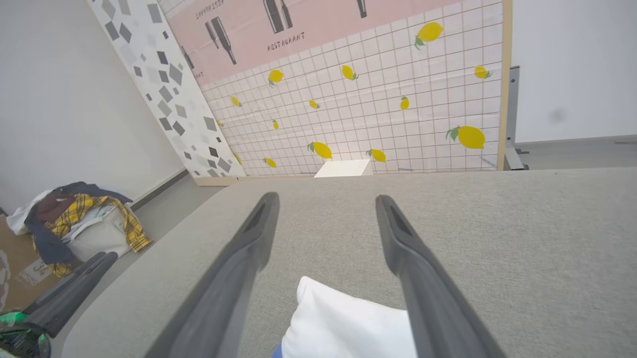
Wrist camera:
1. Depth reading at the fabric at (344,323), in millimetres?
Approximately 212 mm
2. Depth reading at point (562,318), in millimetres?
Approximately 201 mm
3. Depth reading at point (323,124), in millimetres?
Approximately 1045 mm
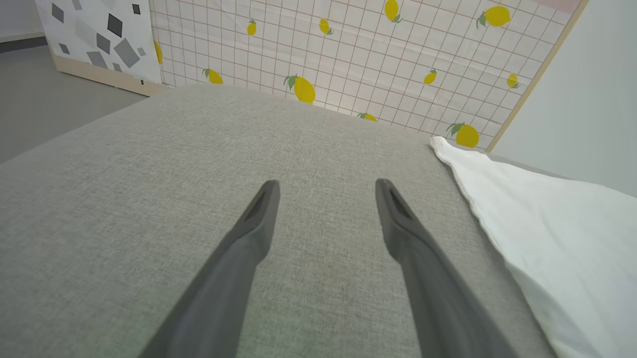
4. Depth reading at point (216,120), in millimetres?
Approximately 268 mm
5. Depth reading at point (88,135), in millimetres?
Approximately 215 mm
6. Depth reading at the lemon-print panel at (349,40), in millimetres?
Approximately 737 mm
